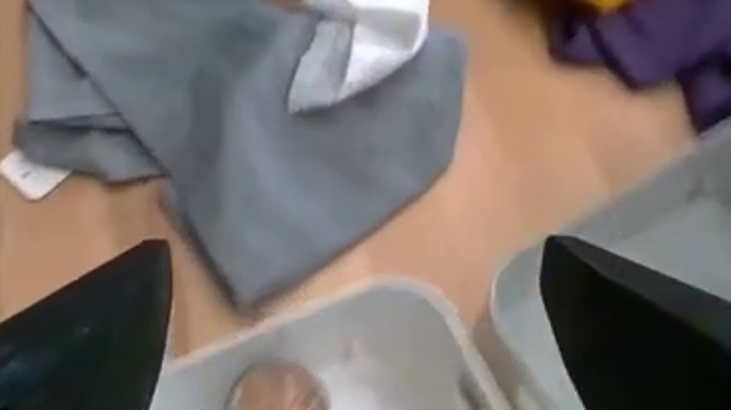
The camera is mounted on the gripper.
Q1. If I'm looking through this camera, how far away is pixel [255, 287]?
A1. approximately 30.5 centimetres

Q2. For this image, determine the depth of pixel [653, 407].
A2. approximately 8.9 centimetres

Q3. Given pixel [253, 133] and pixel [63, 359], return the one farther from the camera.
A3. pixel [253, 133]

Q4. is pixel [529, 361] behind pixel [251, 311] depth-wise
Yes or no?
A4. no

